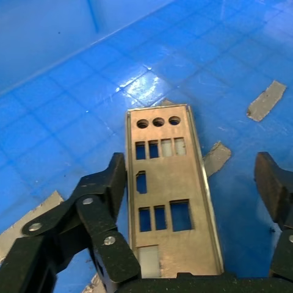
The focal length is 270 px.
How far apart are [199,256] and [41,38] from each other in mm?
191

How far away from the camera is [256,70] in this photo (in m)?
0.205

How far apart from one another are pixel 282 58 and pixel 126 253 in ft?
0.670

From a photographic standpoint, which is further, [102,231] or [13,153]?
[13,153]

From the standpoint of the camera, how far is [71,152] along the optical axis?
0.177m

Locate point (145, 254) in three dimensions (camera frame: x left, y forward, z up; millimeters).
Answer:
(0, 137, -56)

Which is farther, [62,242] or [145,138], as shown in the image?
[145,138]

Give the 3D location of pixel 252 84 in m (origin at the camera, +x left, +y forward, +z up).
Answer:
(-0.081, 0.197, 0.048)

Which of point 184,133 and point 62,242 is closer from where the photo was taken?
point 62,242

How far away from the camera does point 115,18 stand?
0.240 m

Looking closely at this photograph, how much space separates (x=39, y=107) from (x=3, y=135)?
3.1 cm

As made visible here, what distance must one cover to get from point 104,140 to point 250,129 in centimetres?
9.8

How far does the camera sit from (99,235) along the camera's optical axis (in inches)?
3.68

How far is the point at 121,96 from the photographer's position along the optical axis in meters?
0.201

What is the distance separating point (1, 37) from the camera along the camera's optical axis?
0.193 meters

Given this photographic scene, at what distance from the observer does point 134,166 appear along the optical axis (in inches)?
6.53

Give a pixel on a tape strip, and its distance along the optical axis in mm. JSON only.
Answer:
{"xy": [215, 157], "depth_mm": 164}

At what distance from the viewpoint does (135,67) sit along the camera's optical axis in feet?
0.721
